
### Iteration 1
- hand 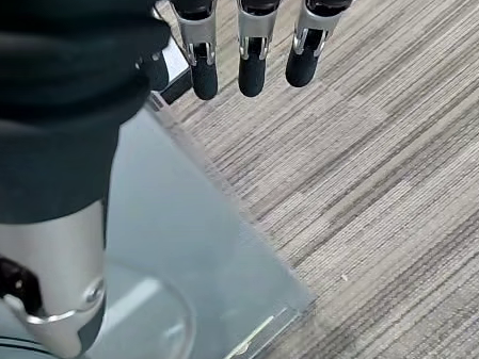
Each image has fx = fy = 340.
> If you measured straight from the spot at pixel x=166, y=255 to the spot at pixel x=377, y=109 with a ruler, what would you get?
Roughly 53.6 centimeters.

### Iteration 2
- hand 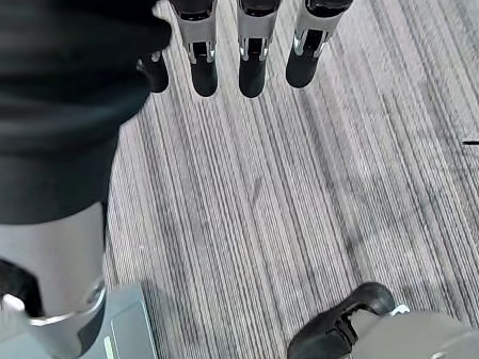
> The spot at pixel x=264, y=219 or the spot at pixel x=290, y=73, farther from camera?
Farther: the spot at pixel x=264, y=219
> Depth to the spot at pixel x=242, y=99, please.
About 55.1 centimeters from the camera.
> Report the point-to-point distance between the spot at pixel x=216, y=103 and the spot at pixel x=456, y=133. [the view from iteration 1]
Just about 44.7 centimeters.

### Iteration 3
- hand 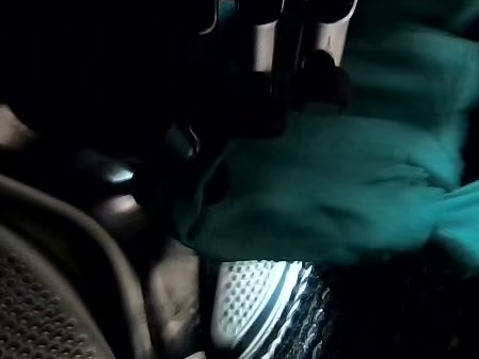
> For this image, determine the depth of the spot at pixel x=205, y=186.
The spot at pixel x=205, y=186 sits about 11.5 centimeters away.
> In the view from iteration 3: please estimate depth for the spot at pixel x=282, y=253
Approximately 12.3 centimeters.
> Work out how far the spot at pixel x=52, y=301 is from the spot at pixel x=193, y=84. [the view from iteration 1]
Straight line: 11.2 centimeters.
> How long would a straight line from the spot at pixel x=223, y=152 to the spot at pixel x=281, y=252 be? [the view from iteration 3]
Roughly 4.3 centimeters in a straight line.
